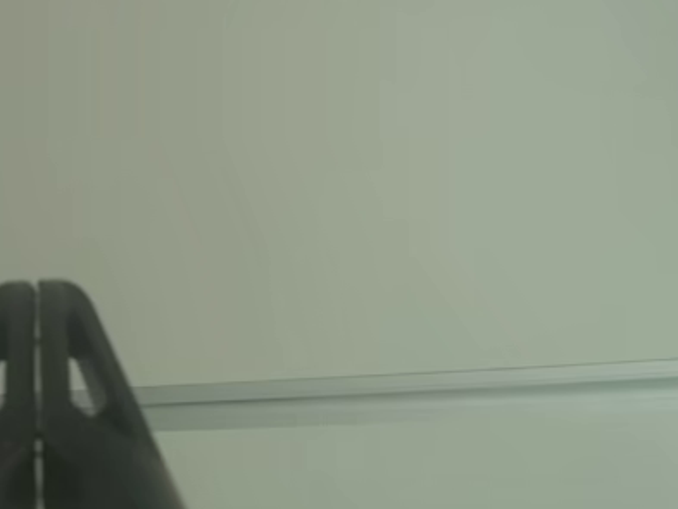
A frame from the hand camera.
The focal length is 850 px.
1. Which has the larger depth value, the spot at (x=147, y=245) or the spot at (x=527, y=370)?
the spot at (x=527, y=370)
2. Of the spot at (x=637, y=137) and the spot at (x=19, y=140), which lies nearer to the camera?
the spot at (x=19, y=140)
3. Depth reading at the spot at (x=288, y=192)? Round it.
34 inches
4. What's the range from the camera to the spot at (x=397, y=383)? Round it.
41 inches
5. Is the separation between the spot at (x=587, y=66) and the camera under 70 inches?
yes
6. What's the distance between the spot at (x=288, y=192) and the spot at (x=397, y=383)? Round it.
11 inches
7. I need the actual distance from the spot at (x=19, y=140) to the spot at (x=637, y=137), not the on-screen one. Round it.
23 inches
